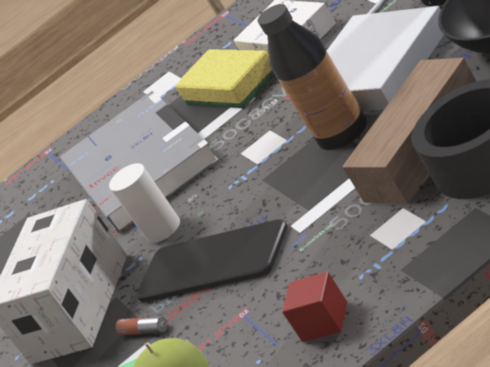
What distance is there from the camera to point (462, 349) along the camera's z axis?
232.5 centimetres

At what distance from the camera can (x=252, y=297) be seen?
141.1cm

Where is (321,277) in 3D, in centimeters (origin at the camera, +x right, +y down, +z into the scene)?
(6.2, 7.6, 131.4)

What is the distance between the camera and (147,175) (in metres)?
1.542

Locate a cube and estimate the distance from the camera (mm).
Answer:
[315,306], 1296 mm

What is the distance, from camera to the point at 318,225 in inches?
56.95

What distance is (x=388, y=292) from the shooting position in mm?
1317

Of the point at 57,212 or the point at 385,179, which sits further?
the point at 57,212

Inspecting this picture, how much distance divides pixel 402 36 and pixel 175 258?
1.019 feet

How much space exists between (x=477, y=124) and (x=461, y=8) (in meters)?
0.184

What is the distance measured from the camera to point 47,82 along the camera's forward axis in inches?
99.06

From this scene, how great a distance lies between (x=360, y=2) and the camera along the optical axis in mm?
1740

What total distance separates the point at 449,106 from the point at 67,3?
284.1 centimetres

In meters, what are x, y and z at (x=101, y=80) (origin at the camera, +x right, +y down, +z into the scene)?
(-0.324, -0.232, 3.674)

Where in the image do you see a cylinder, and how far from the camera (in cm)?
(145,202), 154.0 cm

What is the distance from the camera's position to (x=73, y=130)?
1.855 m

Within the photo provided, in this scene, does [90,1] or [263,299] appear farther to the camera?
[90,1]

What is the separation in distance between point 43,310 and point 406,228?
33.7 centimetres

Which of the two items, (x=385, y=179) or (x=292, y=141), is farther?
(x=292, y=141)
